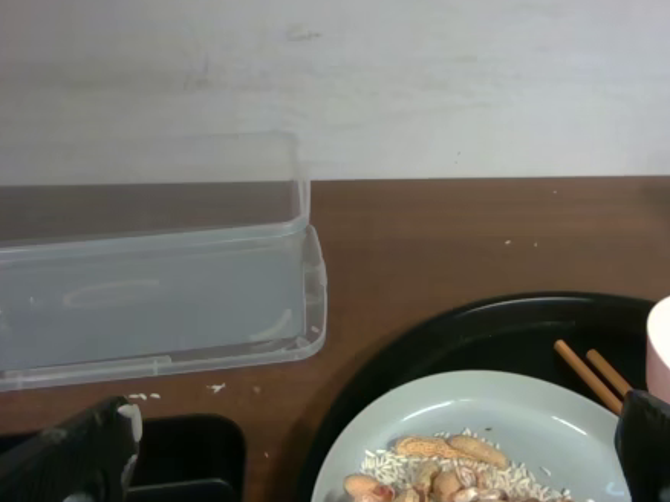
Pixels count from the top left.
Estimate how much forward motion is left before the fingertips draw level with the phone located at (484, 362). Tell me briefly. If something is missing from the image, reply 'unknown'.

unknown

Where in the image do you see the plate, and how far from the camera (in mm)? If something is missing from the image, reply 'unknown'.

(504, 418), 296 mm

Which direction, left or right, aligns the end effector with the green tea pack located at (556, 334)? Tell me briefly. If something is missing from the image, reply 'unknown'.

unknown

